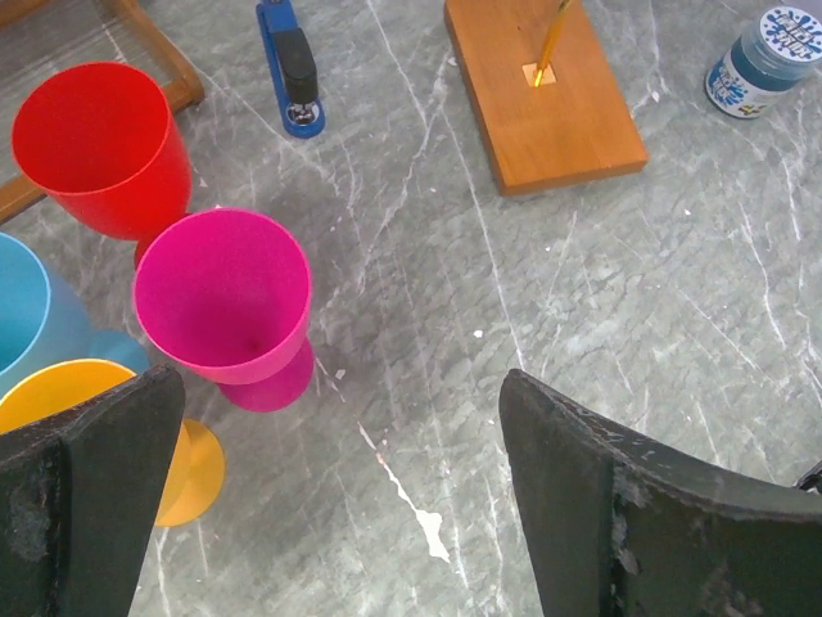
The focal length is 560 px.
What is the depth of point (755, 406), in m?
0.427
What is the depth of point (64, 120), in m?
0.313
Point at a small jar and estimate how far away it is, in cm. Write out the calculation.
Pixel: (781, 45)
Edges: (740, 37), (791, 88)
Apparent span = √((791 − 740)² + (88 − 37)²) = 72 px
Physical span ≈ 6.1 cm
Depth = focal length × physical span / apparent span = 560 × 6.1 / 72 = 47.4 cm
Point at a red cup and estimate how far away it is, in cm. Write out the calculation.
Pixel: (96, 138)
Edges: (63, 206), (161, 90)
Apparent span = √((161 − 63)² + (206 − 90)²) = 152 px
Physical span ≈ 8.3 cm
Depth = focal length × physical span / apparent span = 560 × 8.3 / 152 = 30.6 cm
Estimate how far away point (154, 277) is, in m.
0.279
